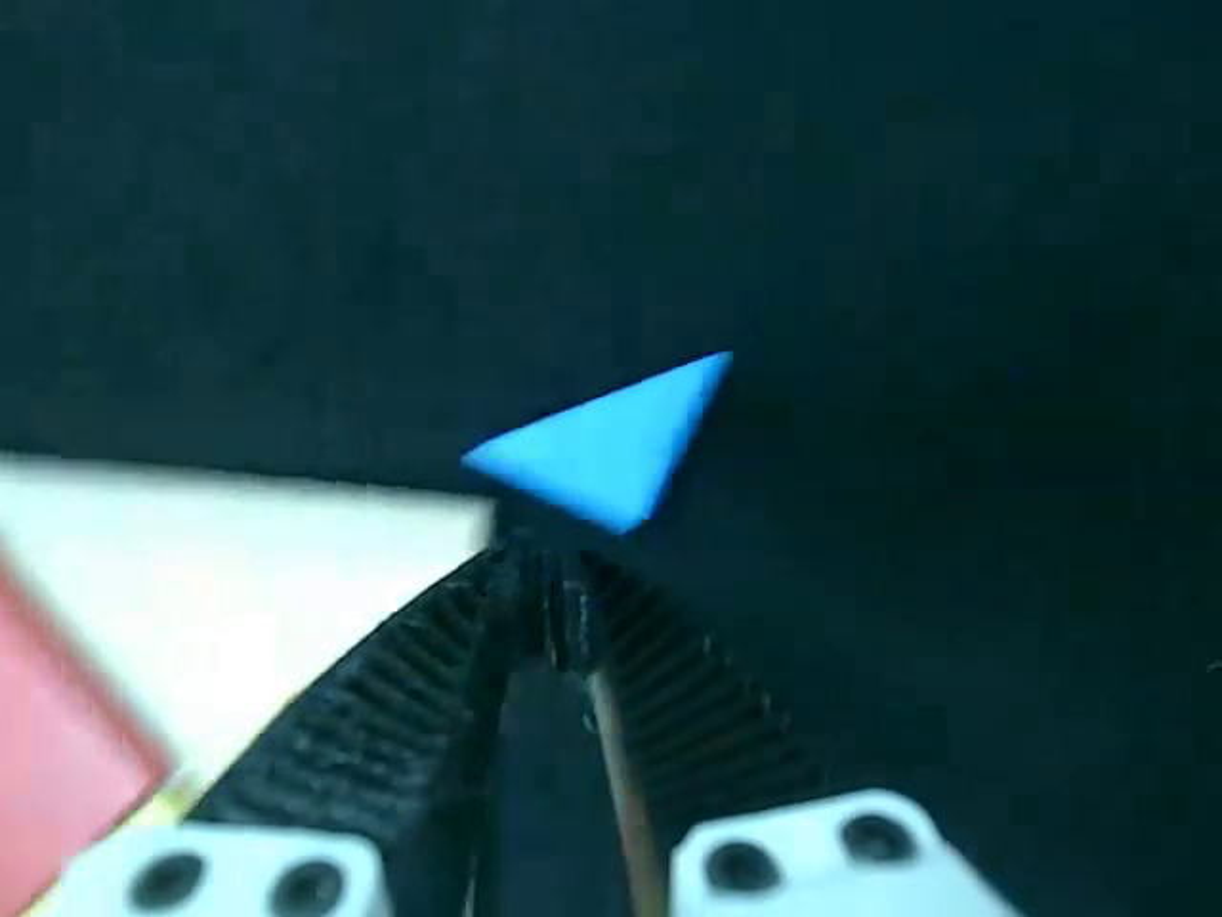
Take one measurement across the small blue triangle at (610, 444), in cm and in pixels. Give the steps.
Actual size ≈ 2.6 cm
Edges: (593, 400), (641, 525)
Size in pixels = √((641 − 593)² + (525 − 400)²) = 134 px
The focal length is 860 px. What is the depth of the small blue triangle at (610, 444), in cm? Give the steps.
Depth = focal length × actual size / size in pixels = 860 × 2.6 / 134 = 16.7 cm
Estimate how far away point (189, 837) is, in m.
0.077
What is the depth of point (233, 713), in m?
0.182
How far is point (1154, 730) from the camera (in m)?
0.163
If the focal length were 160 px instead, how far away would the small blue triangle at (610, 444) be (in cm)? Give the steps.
Depth = focal length × actual size / size in pixels = 160 × 2.6 / 134 = 3.1 cm
